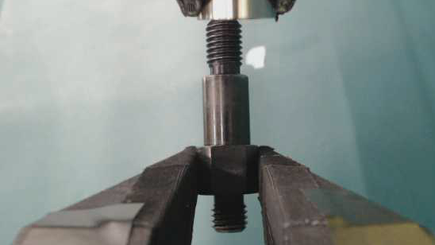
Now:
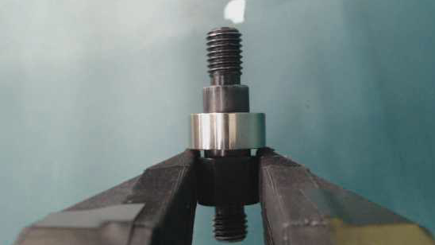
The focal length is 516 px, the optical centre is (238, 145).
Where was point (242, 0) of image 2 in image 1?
[262, 48]
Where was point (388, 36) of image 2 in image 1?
[398, 83]
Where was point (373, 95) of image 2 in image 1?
[384, 136]
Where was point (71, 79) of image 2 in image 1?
[101, 117]
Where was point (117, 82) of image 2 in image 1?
[143, 120]
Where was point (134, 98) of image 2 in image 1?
[158, 135]
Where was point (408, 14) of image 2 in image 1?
[417, 64]
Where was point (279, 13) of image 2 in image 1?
[296, 60]
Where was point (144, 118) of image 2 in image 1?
[167, 155]
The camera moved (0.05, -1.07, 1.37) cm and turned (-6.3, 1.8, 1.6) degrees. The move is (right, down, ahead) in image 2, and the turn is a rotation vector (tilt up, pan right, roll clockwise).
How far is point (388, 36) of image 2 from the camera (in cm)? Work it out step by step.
In image 1: (398, 83)
Lens distortion: small
With the camera's turn undone = (398, 83) rotated by (6.3, -1.8, -1.6) degrees = (381, 21)
Disparity in y = 21 − 36 = -15 px
Pixels from centre = 21 − 145 = -124 px
Depth = (focal length × move down − pixels from centre × move ahead) / disparity = (516 × (-1.07) − (-124) × 1.37) / (-15) = (-552.12 − (-169.88)) / (-15) = -382.24 / (-15) = 25.5 cm
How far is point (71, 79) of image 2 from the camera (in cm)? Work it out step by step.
In image 1: (101, 117)
Lens distortion: small
With the camera's turn undone = (101, 117) rotated by (6.3, -1.8, -1.6) degrees = (80, 63)
Disparity in y = 63 − 79 = -16 px
Pixels from centre = 63 − 145 = -82 px
Depth = (focal length × move down − pixels from centre × move ahead) / disparity = (516 × (-1.07) − (-82) × 1.37) / (-16) = (-552.12 − (-112.34)) / (-16) = -439.78 / (-16) = 27.5 cm
